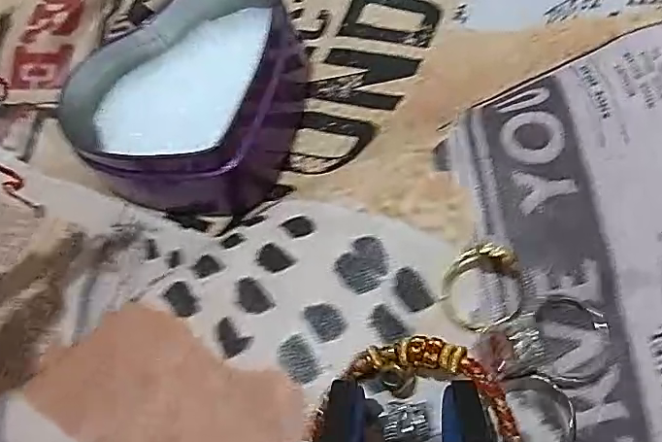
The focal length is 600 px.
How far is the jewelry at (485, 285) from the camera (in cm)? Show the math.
Physical span ≈ 2.0 cm
Endpoints: (443, 307), (519, 269)
Span in the image = √((519 − 443)² + (307 − 269)²) = 85 px
Depth = focal length × physical span ÷ span in the image = 600 × 2.0 ÷ 85 = 14.1 cm
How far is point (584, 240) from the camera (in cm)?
13.8
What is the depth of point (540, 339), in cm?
13.1
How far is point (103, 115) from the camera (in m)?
0.22
